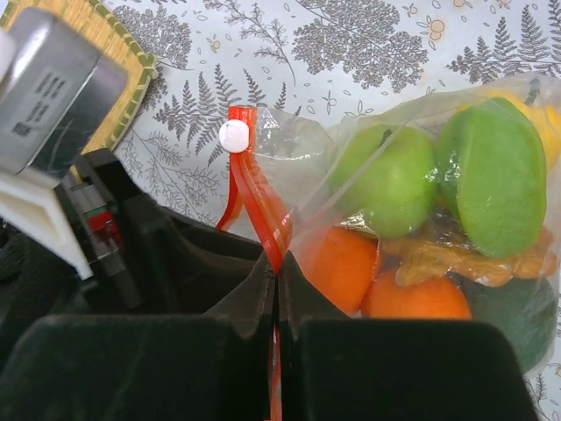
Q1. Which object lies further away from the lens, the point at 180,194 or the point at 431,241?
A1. The point at 180,194

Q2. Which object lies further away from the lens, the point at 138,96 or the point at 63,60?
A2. The point at 138,96

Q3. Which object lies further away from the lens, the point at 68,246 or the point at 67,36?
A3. The point at 68,246

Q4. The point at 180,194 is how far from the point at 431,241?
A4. 9.8 inches

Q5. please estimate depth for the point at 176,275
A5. 5.3 inches

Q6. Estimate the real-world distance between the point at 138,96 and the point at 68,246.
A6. 10.8 inches

